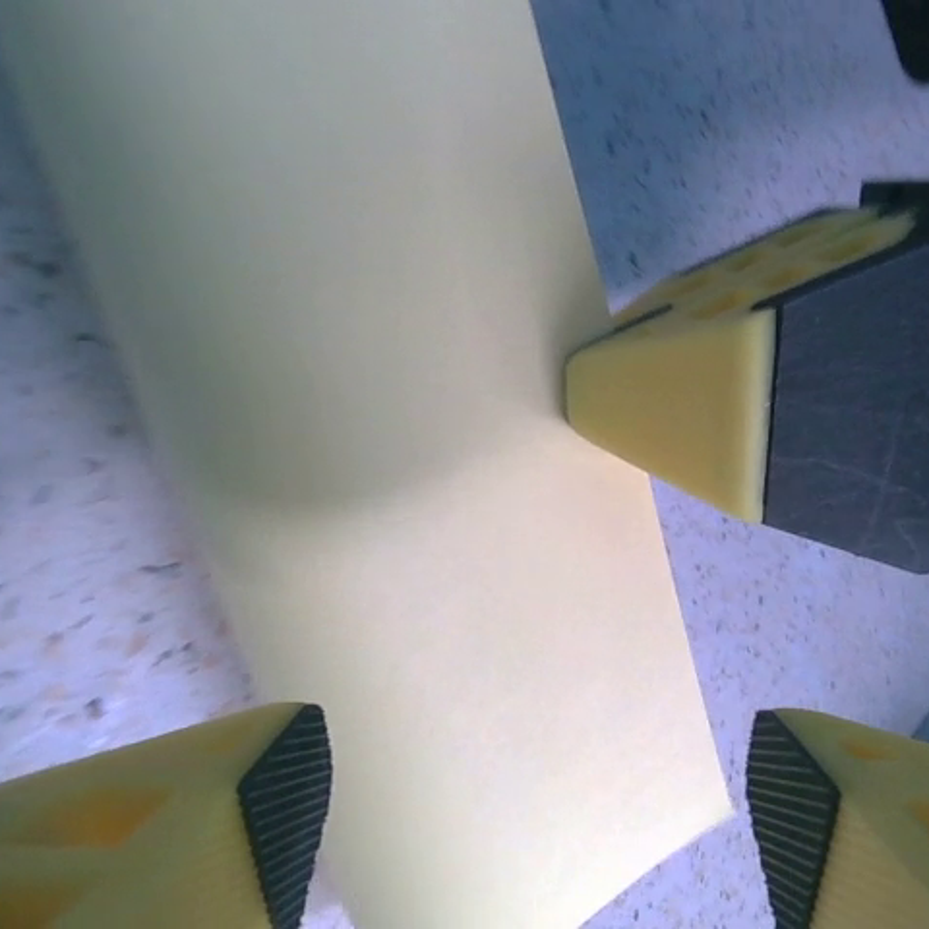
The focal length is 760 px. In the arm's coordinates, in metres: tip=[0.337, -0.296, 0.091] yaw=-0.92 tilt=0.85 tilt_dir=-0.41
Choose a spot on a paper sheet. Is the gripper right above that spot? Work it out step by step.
Paper sheet: at (320, 202)
Where the gripper would land: (332, 643)
Gap right in the image: about -0.005 m
Gap up in the image: about 0.071 m
Image right, in the arm's axes = (cos(yaw), sin(yaw)) = (cos(-0.92), sin(-0.92)) = (0.606, -0.796)
Image up, in the arm's axes = (-sin(yaw), cos(yaw)) = (0.796, 0.606)
Move = gap right * image right + gap up * image up = -0.005 * (0.606, -0.796) + 0.071 * (0.796, 0.606) = (0.053, 0.047) m
Goal = tip + move = (0.337, -0.296) + (0.053, 0.047) = (0.390, -0.249) m
Distance to move = sqrt(0.053^2 + 0.047^2) = 0.071 m
Lined up (within 0.02 m)? 0.071 >= 0.02, so no
